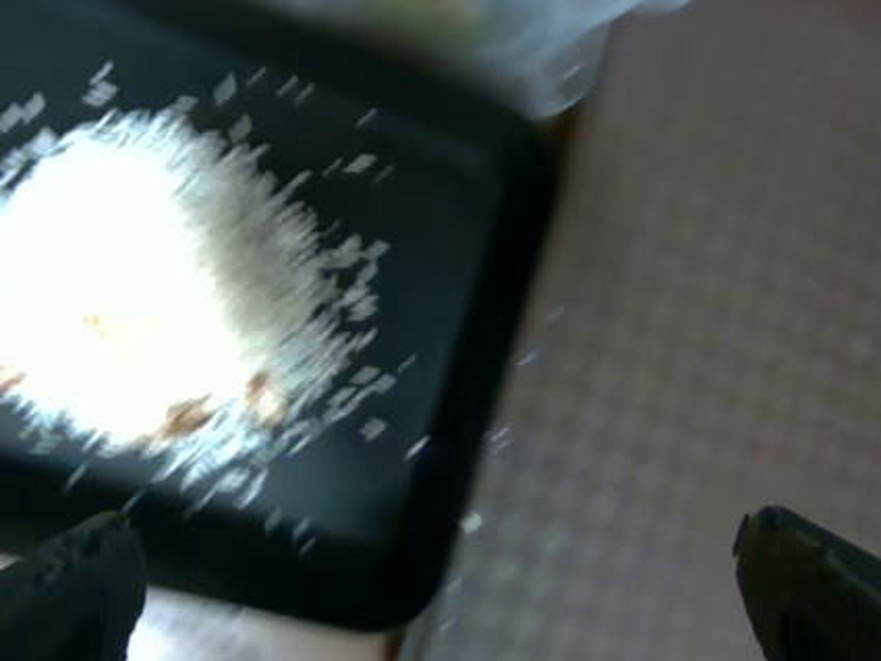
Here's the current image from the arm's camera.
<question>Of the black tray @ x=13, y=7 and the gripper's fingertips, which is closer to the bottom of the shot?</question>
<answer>The gripper's fingertips.</answer>
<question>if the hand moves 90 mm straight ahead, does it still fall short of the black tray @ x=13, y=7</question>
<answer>Yep.</answer>
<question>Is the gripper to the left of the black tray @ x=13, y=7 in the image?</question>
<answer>Nope.</answer>
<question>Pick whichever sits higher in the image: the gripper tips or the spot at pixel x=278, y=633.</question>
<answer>The gripper tips.</answer>
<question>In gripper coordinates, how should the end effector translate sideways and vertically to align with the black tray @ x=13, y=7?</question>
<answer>Left: 145 mm, up: 64 mm.</answer>
